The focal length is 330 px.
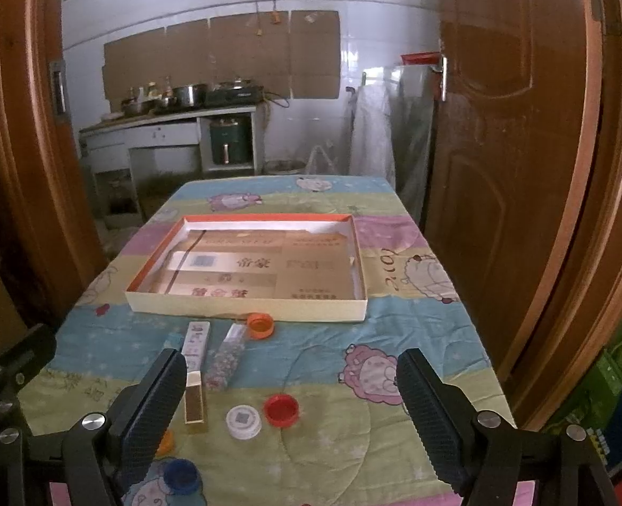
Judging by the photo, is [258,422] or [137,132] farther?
[137,132]

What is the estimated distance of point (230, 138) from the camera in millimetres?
1872

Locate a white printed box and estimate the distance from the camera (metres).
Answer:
(196, 338), 0.337 metres

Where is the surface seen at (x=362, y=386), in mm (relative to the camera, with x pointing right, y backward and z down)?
(51, -296, 128)

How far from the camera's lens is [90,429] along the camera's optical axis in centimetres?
6.0

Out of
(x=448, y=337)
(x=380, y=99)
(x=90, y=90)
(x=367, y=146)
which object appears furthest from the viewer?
(x=90, y=90)

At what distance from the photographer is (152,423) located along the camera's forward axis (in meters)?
0.08

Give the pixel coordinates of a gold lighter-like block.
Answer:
[195,406]

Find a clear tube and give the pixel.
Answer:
(227, 358)

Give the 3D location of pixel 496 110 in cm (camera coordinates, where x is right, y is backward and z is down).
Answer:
(47.9, -69.0, -36.8)

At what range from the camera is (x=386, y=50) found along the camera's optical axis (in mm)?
1957

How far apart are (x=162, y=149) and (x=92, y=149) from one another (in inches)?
19.98

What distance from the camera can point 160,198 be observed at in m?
1.98

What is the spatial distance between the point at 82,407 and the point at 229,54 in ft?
7.63

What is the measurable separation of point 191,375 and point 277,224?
0.33 m

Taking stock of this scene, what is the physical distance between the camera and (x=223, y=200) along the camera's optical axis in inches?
28.03

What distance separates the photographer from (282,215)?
1.821 ft

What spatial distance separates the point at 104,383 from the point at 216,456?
0.502 ft

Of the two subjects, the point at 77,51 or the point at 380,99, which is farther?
the point at 77,51

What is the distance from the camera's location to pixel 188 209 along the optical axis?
0.67m
